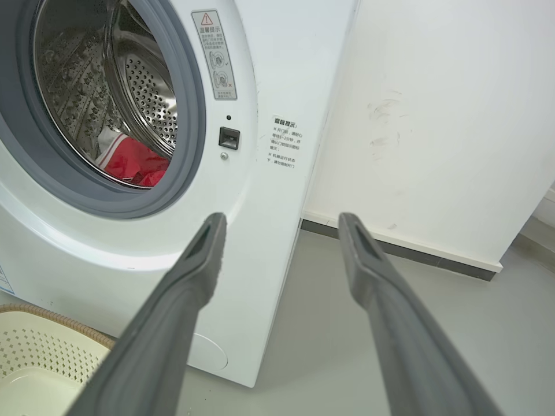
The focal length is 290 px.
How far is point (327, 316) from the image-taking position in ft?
2.41

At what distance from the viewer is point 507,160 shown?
785mm

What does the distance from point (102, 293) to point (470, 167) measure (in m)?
0.97

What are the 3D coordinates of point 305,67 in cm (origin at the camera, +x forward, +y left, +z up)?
(25.1, -2.5, 12.5)

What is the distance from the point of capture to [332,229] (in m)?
1.03

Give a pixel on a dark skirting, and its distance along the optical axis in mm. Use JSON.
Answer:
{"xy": [438, 260], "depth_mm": 974}

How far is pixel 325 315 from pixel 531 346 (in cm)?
57.1

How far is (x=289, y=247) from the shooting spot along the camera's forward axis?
349 mm

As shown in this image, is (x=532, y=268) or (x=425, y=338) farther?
(x=532, y=268)

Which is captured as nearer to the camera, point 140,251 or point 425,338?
point 425,338

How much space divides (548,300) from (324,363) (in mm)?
868

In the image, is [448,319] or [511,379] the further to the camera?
[448,319]

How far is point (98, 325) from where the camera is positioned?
55.2cm

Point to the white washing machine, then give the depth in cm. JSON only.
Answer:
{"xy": [279, 69], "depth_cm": 25.7}

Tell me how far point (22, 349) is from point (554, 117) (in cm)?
127.9

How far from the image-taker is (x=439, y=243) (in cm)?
95.3

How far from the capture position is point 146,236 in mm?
427

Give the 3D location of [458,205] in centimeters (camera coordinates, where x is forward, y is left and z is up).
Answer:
(87.8, -56.2, 0.7)

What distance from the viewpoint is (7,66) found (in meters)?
0.38
